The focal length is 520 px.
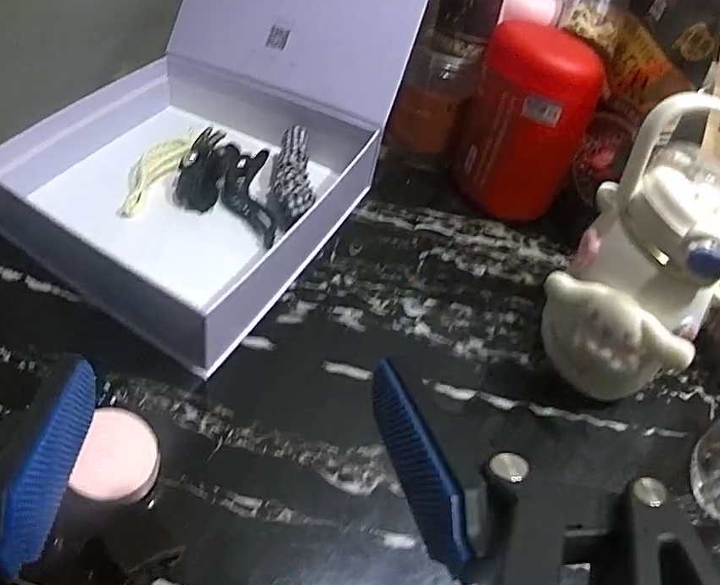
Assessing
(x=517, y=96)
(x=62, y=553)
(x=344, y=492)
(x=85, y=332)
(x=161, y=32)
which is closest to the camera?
(x=62, y=553)

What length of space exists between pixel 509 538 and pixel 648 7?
0.462m

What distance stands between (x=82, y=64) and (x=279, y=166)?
0.438 m

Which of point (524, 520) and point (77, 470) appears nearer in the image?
point (524, 520)

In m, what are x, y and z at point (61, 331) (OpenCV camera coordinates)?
(-0.184, 0.029, 0.288)

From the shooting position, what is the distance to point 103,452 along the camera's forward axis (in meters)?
0.228

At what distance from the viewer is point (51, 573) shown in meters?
0.197

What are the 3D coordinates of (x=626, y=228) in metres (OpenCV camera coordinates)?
(0.156, -0.031, 0.272)

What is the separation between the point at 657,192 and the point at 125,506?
0.323 meters

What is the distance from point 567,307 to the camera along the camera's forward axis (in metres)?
0.293

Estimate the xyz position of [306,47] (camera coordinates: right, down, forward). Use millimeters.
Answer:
(-38, -201, 395)

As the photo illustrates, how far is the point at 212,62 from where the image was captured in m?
0.420

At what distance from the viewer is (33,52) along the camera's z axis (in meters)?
0.584

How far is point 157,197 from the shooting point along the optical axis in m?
0.380

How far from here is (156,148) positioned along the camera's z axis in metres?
0.391

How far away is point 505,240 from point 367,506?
25.6 centimetres

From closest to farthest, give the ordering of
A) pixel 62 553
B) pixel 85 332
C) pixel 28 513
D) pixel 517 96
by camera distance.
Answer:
pixel 28 513 → pixel 62 553 → pixel 85 332 → pixel 517 96

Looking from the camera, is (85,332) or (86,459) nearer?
(86,459)

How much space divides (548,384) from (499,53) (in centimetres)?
24.6

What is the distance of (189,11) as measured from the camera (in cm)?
41.4

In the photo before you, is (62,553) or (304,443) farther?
(304,443)

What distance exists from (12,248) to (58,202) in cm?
5.7

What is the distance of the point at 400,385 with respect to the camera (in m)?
0.113
